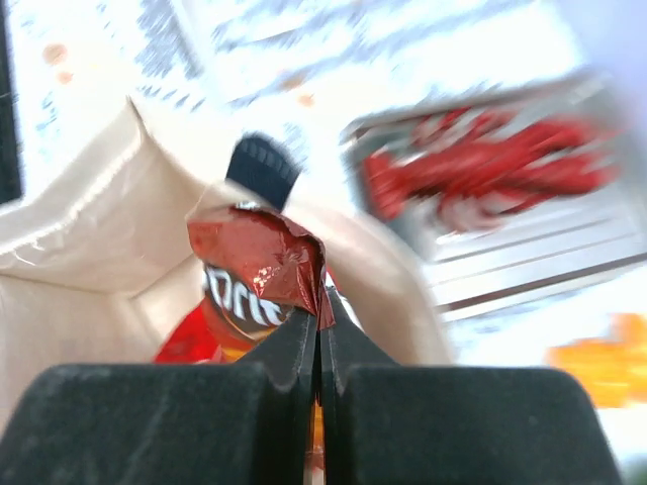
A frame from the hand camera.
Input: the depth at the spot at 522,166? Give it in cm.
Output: 46.1 centimetres
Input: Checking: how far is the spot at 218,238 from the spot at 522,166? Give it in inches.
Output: 16.8 inches
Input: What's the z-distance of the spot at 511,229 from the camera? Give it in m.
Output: 0.471 metres
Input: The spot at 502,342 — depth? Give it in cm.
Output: 43.4 centimetres
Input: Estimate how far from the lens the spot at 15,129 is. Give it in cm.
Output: 48.1 centimetres
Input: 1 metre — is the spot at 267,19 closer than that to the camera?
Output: yes
